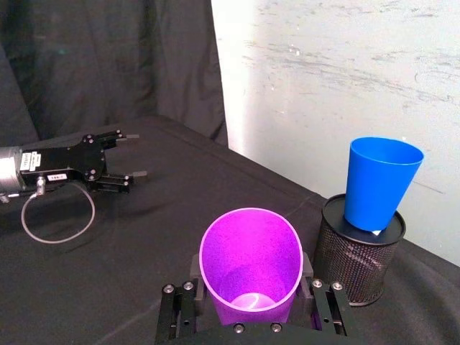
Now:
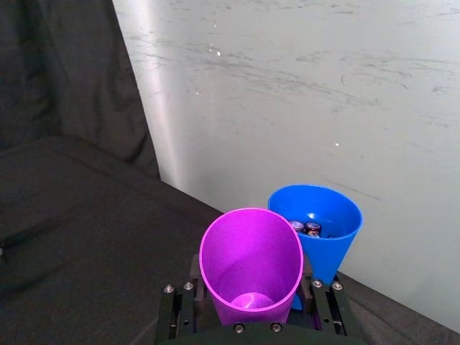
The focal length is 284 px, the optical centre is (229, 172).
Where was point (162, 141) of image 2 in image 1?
[234, 131]
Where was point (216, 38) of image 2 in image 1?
[297, 39]
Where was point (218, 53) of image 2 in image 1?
[298, 53]
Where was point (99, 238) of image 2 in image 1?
[194, 189]
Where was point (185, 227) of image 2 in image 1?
[262, 189]
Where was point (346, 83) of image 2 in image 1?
[419, 80]
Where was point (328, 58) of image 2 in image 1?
[404, 57]
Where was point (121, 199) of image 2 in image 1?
[209, 165]
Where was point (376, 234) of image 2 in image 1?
[436, 229]
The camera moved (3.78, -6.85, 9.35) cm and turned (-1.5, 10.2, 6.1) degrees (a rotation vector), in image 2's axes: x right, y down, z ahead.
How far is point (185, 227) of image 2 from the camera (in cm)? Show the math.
Match in image 1: (262, 189)
Lens distortion: small
Without the rotation = (262, 189) rotated by (1.5, -10.2, -6.1) degrees = (213, 181)
Parallax in y = 181 - 227 = -46 px
Pixels from centre = 181 - 172 = 9 px
Depth = (focal length × move down - pixels from centre × move ahead) / parallax = (284 × (-6.85) - 9 × 9.35) / (-46) = (-1945.4 - 84.15) / (-46) = -2029.55 / (-46) = 44.1 cm
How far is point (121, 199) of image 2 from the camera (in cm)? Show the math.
Match in image 1: (209, 165)
Lens distortion: small
Without the rotation = (209, 165) rotated by (1.5, -10.2, -6.1) degrees = (156, 162)
Parallax in y = 162 - 199 = -37 px
Pixels from centre = 162 - 172 = -10 px
Depth = (focal length × move down - pixels from centre × move ahead) / parallax = (284 × (-6.85) - (-10) × 9.35) / (-37) = (-1945.4 - (-93.5)) / (-37) = -1851.9 / (-37) = 50.1 cm
